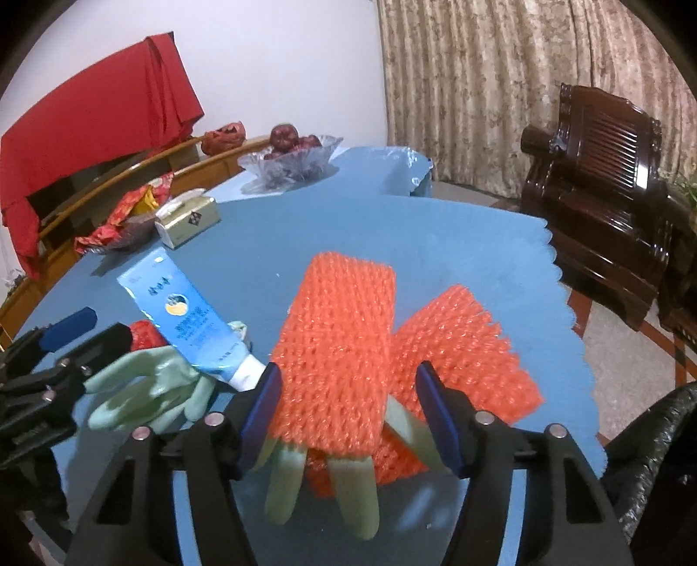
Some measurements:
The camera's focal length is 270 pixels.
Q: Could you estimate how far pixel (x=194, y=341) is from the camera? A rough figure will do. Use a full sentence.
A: The distance from the camera to pixel (x=194, y=341) comes out to 16 centimeters.
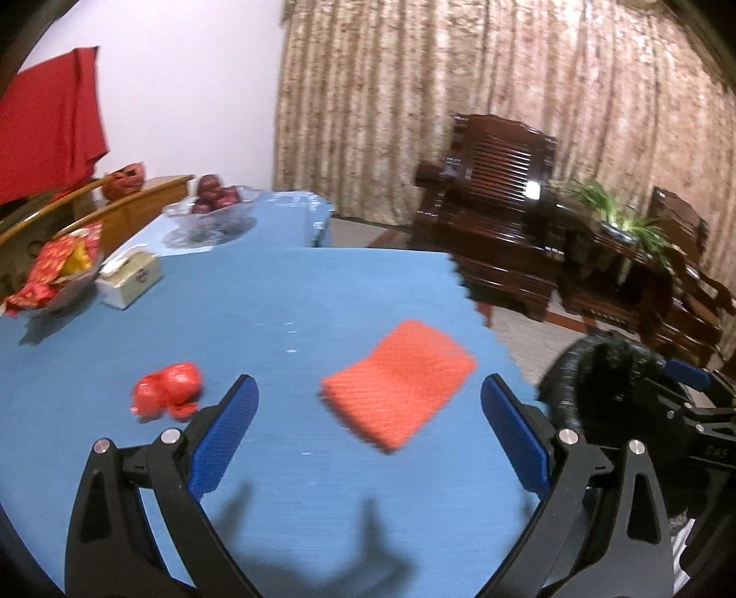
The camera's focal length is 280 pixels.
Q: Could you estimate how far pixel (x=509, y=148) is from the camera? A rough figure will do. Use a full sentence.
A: The distance from the camera to pixel (x=509, y=148) comes out to 148 centimeters.
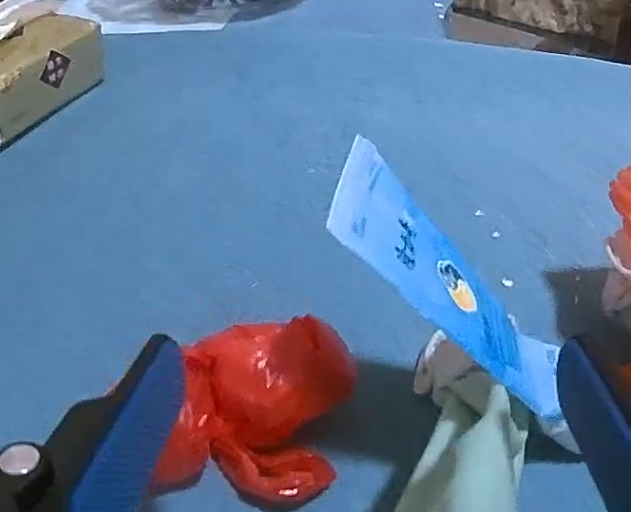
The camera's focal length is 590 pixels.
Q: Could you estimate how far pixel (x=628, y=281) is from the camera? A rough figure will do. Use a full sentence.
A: The distance from the camera to pixel (x=628, y=281) comes out to 21 centimeters.
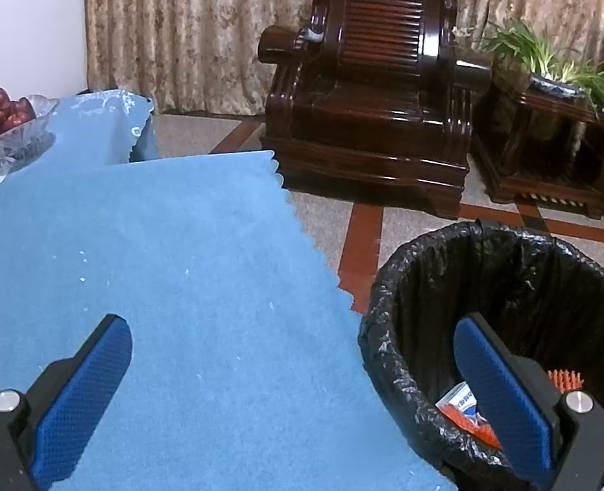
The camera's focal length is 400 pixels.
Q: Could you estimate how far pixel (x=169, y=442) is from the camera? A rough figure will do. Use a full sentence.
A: The distance from the camera to pixel (x=169, y=442) comes out to 27 centimeters.
